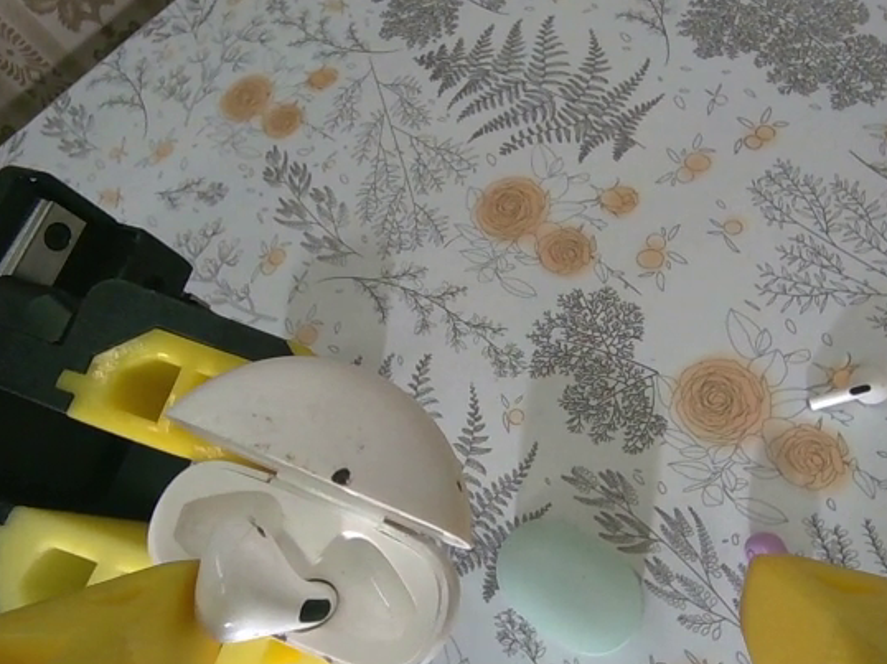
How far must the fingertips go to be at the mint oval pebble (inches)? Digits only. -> 6.6
